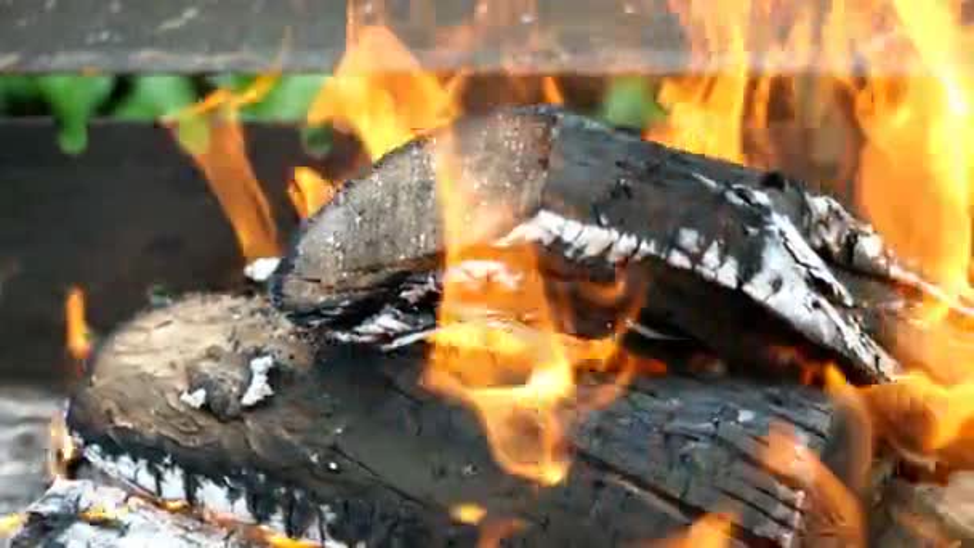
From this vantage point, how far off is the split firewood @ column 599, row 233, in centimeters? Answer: 78.6
